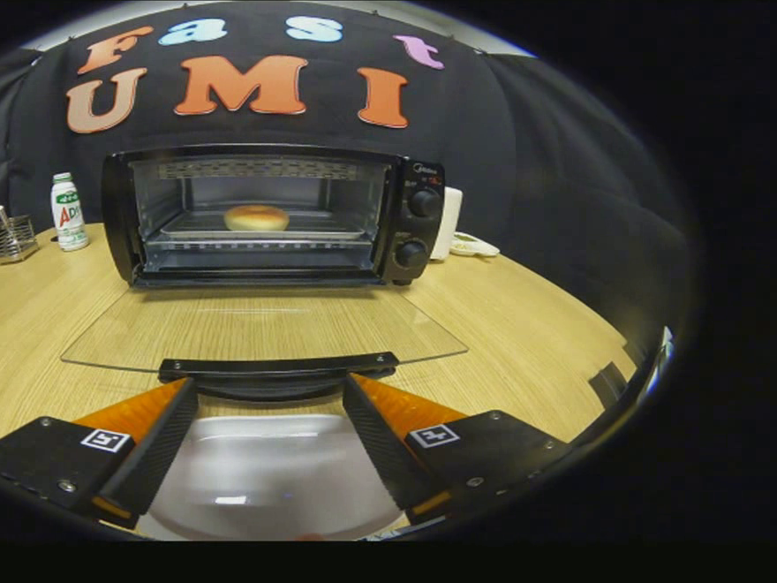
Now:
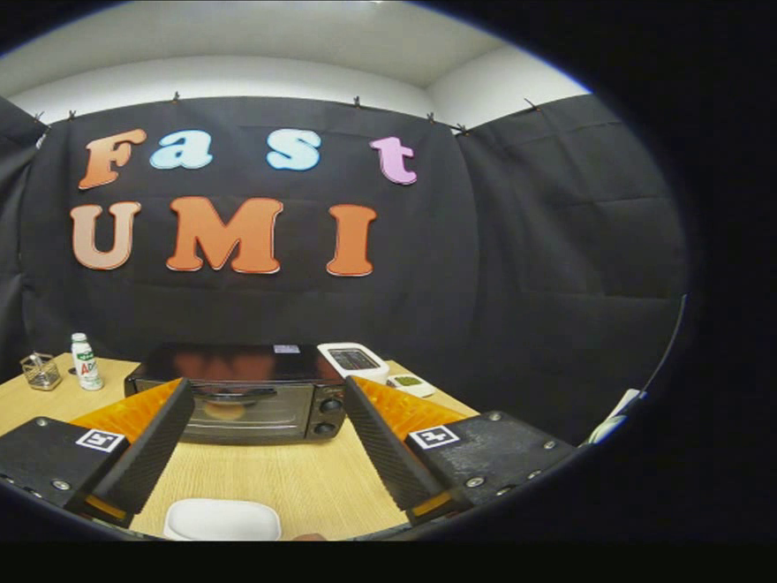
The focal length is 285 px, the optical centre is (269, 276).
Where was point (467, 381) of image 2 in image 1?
hidden
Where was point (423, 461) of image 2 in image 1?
on the gripper
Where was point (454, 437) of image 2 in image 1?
on the gripper
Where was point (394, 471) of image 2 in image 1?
on the gripper
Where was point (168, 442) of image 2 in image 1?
on the gripper
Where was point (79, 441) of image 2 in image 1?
on the gripper
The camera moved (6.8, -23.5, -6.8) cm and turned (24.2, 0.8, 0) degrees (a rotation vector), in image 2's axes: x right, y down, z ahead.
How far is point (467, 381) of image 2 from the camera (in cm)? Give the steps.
Same point in image 1: hidden, so can't triangulate
Estimated depth ≈ 92.6 cm
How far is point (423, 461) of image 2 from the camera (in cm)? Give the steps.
Same point in image 1: it moves with the camera, so can't triangulate
Estimated depth ≈ 5.9 cm
